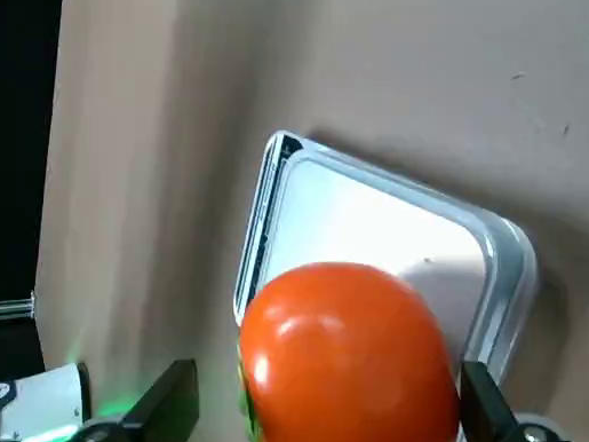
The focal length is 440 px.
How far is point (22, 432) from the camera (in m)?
0.65
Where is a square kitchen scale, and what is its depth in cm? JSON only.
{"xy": [325, 206], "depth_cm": 22.6}
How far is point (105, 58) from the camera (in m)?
0.73
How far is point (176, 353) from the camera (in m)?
0.46
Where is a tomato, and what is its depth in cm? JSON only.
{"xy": [345, 355], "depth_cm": 12.4}
